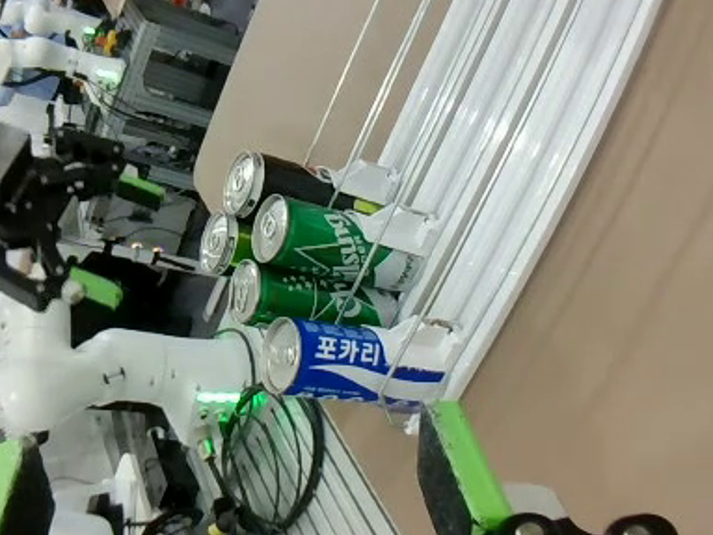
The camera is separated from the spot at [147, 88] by 251.8 cm.
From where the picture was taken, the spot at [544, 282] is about 45.8 cm away.
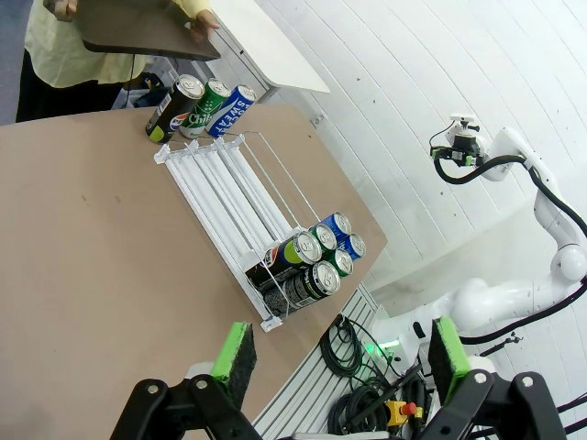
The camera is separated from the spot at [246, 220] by 65.1 cm.
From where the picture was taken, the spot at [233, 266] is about 57.0 cm away.
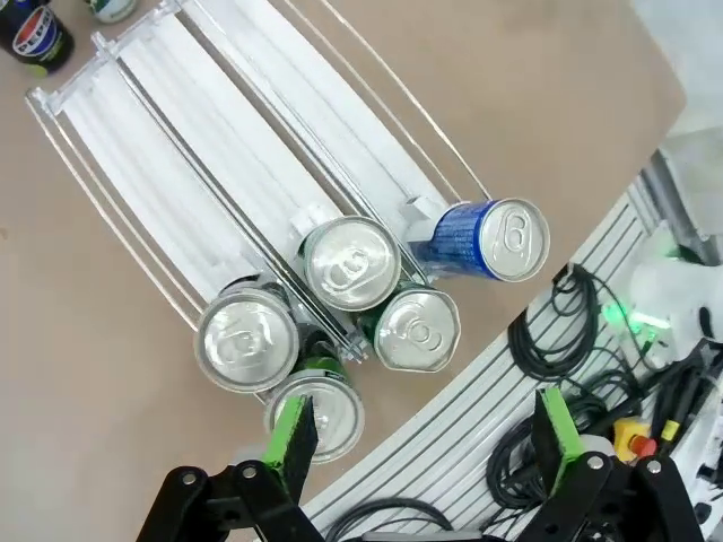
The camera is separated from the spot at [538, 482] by 54.6 cm.
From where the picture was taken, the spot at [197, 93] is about 31.2 cm away.
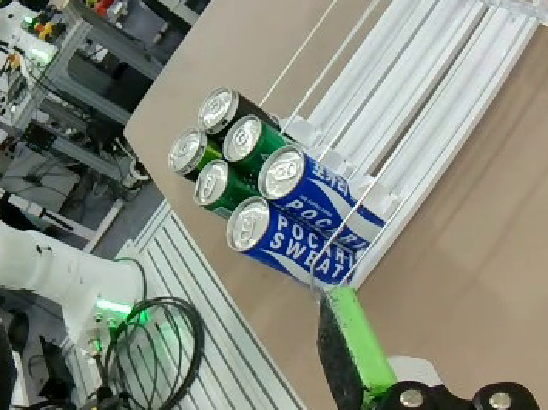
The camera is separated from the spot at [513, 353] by 42.6 cm.
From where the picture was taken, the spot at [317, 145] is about 66.1 cm away.
